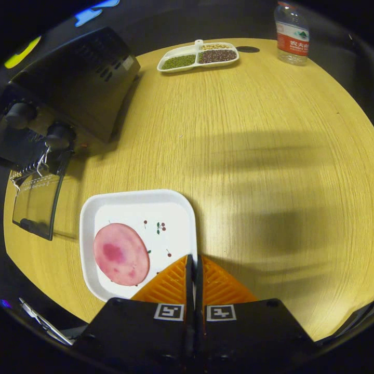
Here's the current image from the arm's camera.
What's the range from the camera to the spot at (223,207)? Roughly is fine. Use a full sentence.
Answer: From the lens, the spot at (223,207) is about 15 centimeters away.
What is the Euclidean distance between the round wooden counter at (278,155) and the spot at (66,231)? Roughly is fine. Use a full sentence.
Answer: The distance of the round wooden counter at (278,155) from the spot at (66,231) is about 31 centimeters.
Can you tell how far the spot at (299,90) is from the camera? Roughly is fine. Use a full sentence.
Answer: The distance between the lens and the spot at (299,90) is 16 centimeters.
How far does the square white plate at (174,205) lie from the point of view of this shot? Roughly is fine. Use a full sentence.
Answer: The estimated depth of the square white plate at (174,205) from the camera is 16 centimeters.
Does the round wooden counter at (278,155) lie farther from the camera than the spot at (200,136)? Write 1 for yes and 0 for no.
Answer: 0
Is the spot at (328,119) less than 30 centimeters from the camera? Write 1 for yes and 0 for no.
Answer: 1
